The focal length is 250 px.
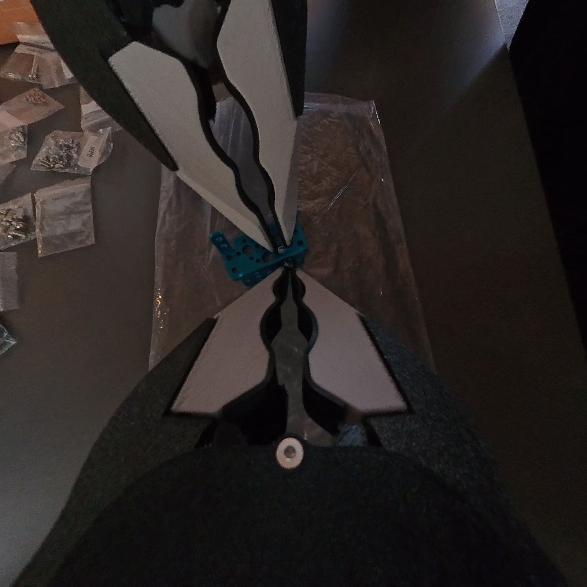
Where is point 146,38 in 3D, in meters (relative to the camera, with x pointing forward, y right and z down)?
(0.094, -0.056, -0.097)

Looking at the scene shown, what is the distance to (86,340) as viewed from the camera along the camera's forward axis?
0.161 metres

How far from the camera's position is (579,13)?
0.508 ft

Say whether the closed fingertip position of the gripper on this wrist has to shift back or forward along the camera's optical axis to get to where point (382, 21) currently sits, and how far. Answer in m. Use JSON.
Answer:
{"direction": "forward", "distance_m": 0.073}

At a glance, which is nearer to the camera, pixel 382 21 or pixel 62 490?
pixel 62 490

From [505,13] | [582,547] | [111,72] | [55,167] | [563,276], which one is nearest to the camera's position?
[111,72]

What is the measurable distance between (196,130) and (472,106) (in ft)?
0.735

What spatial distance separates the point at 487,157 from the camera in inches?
7.39

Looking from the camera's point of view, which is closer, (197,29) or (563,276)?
(197,29)

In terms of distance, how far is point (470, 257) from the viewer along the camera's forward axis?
6.65 inches

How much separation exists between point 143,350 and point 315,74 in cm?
25.9

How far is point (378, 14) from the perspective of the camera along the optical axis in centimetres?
22.8

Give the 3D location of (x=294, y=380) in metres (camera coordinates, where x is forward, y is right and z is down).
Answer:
(0.152, 0.001, 0.054)

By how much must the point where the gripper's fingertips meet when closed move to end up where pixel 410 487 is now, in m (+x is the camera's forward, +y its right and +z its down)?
(-0.106, 0.022, 0.051)

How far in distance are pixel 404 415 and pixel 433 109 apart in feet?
0.793

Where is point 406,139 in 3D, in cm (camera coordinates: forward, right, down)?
(19.4, 8.9, -12.1)

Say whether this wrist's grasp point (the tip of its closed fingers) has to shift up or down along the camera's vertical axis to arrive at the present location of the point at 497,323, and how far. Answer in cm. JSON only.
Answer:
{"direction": "down", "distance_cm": 3.3}

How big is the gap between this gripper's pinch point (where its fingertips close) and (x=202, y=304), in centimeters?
6.6

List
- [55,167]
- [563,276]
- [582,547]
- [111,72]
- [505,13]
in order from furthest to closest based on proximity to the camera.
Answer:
1. [505,13]
2. [55,167]
3. [563,276]
4. [582,547]
5. [111,72]

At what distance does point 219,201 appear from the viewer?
0.124 metres

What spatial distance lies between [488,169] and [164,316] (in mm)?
258

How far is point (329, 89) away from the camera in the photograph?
0.681 feet

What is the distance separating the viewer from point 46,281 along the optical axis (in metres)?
0.171

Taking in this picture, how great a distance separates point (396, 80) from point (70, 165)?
0.900 ft

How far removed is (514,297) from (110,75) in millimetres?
239

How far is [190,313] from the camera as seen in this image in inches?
6.45

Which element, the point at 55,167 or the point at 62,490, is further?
the point at 55,167
